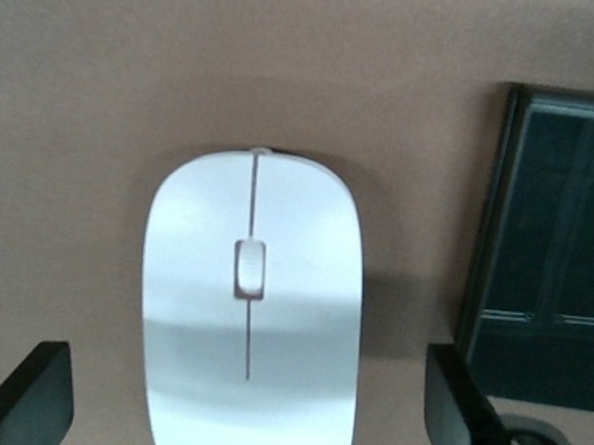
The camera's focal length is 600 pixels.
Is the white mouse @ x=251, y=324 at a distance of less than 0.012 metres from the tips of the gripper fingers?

No

